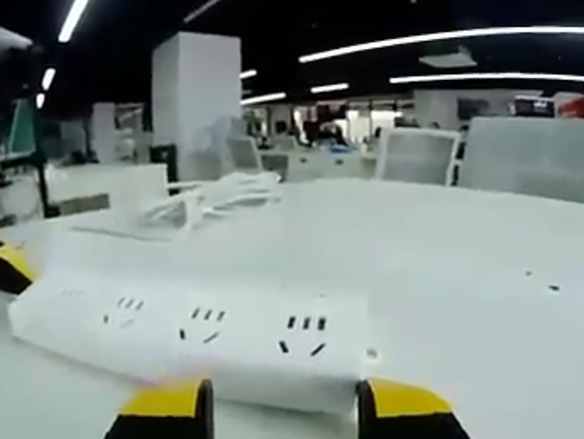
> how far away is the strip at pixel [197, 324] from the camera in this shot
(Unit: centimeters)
Looks like 15.7 centimeters.
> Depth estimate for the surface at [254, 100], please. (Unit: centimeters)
526.6 centimeters, roughly.
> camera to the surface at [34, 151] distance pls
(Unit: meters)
Close to 1.382 meters.
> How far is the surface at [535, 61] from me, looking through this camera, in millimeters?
Looks like 3655 millimeters.
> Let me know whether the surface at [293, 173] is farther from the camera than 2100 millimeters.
yes
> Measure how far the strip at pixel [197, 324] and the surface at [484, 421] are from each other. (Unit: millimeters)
~135 millimeters
